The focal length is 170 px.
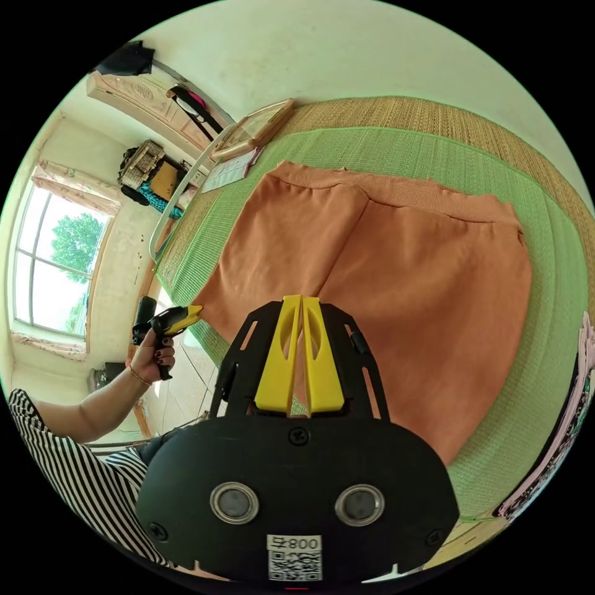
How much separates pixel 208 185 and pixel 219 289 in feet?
1.980

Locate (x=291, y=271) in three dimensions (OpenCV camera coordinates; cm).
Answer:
(-1.4, -4.7, 27.0)

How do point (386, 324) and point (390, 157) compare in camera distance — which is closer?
point (386, 324)

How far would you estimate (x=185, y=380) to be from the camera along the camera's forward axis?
1.303 m

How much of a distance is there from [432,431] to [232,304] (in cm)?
38.9

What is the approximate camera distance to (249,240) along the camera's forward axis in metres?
0.350

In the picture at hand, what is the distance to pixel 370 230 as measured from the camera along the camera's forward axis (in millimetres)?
231

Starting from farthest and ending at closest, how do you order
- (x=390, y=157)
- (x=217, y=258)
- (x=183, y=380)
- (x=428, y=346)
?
1. (x=183, y=380)
2. (x=217, y=258)
3. (x=390, y=157)
4. (x=428, y=346)

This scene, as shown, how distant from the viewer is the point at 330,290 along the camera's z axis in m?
0.210

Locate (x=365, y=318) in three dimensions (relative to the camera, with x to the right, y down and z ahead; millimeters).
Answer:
(74, 20, 189)

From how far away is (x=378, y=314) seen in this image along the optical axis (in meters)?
0.185

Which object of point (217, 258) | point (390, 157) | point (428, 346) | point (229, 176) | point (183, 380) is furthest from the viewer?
point (183, 380)

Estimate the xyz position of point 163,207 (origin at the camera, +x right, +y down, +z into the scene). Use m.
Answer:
(-1.758, -1.197, 1.609)

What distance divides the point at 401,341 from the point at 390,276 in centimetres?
8.3

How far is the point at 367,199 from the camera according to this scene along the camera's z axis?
0.245 meters

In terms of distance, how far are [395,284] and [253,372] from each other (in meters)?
0.196

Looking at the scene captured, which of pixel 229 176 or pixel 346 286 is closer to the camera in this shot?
pixel 346 286

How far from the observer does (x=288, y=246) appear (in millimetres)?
295

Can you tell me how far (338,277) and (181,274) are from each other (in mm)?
566

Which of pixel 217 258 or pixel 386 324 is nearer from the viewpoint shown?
pixel 386 324

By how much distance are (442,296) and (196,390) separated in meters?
1.660

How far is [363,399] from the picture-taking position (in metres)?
0.060

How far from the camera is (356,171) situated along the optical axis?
0.898 feet
